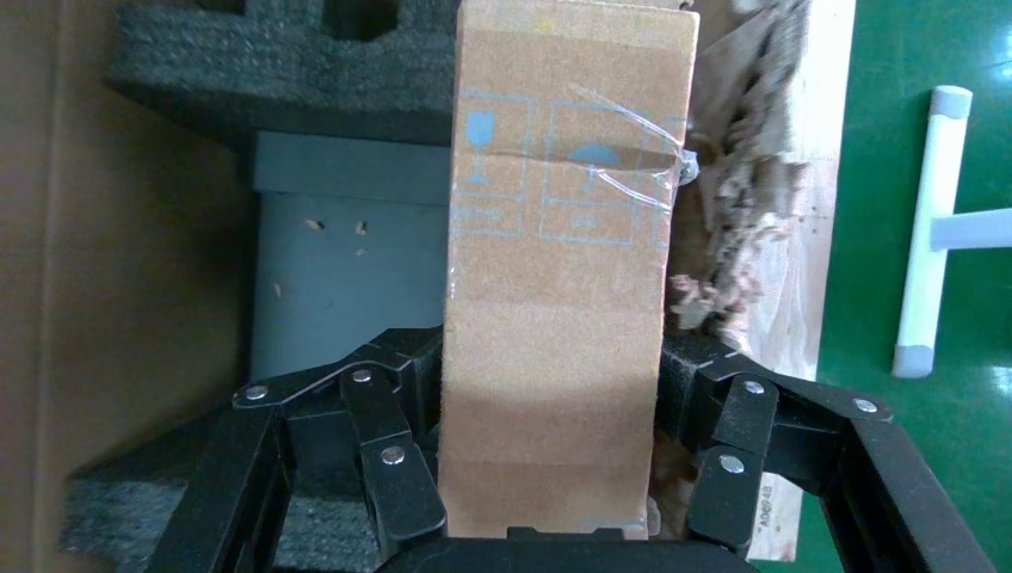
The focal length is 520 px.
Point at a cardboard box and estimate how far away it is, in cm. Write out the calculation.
Location: (574, 68)
Endpoints: (449, 263), (663, 272)
Size in the image = √((663 - 449)² + (272 - 263)²) = 214 px
True size ≈ 5.0 cm
Distance from the camera = focal length × true size / size in the image = 520 × 5.0 / 214 = 12.1 cm
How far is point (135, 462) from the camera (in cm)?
30.4
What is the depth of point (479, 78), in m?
0.115
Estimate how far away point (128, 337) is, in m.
0.313
